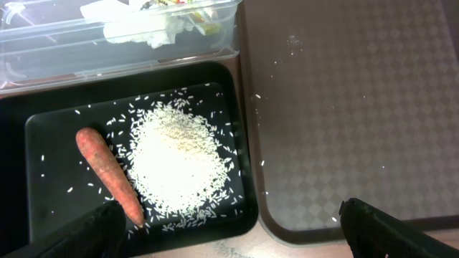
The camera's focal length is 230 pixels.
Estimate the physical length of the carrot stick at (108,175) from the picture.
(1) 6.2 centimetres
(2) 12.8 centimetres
(2) 12.8 centimetres
